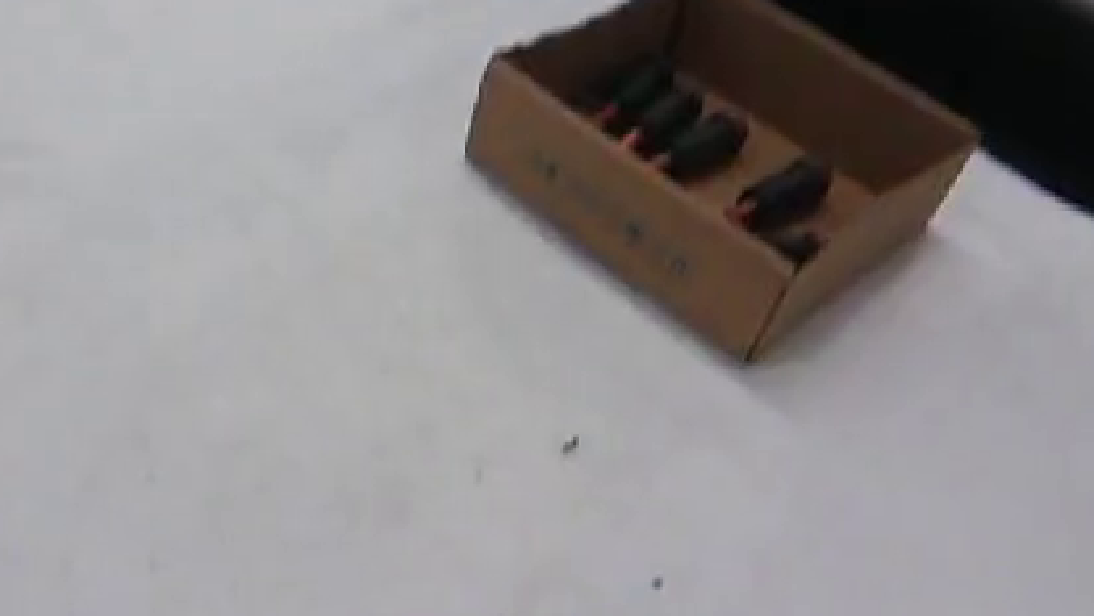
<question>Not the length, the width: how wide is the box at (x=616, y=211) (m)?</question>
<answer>0.166</answer>
